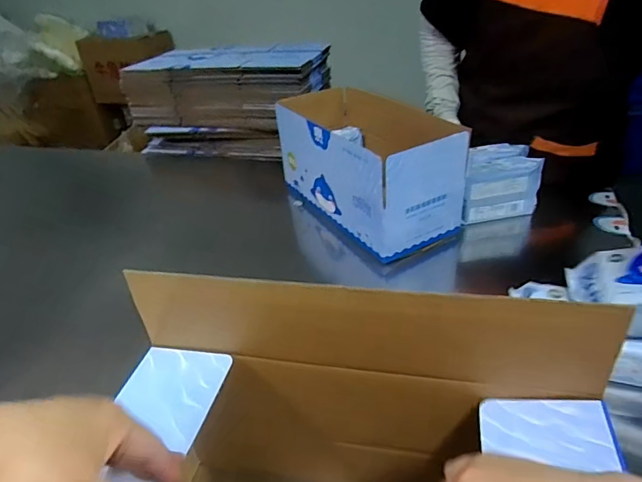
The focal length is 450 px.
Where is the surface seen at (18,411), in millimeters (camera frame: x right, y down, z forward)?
(-155, 87, 229)

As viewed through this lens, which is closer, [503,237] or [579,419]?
[579,419]

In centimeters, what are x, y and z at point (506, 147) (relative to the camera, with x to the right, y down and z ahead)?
(45.0, -22.7, 108.2)

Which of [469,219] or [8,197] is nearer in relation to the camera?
[469,219]

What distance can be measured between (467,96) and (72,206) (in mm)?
1381

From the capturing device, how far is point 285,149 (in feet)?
3.69

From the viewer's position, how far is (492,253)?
104.2cm

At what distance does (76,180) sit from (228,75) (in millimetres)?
677

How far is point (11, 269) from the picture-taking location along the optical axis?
5.220 feet

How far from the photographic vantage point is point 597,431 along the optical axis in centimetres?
34.0

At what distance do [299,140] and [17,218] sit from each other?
3.861 ft

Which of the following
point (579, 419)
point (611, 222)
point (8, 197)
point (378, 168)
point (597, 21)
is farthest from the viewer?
point (8, 197)

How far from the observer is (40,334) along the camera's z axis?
161.4cm

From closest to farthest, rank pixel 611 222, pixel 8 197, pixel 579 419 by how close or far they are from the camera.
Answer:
pixel 579 419 → pixel 611 222 → pixel 8 197

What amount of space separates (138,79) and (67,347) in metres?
1.00

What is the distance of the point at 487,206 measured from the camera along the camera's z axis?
0.99 meters

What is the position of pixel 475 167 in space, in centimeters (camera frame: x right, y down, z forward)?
(33.2, -15.8, 95.8)

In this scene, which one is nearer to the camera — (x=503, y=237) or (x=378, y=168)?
(x=378, y=168)

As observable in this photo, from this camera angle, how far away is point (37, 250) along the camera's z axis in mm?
1607

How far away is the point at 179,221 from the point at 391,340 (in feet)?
4.99

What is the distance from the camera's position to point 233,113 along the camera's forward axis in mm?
1499

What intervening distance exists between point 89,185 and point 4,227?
0.33 metres

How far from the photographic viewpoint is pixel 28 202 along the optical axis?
158.6 cm
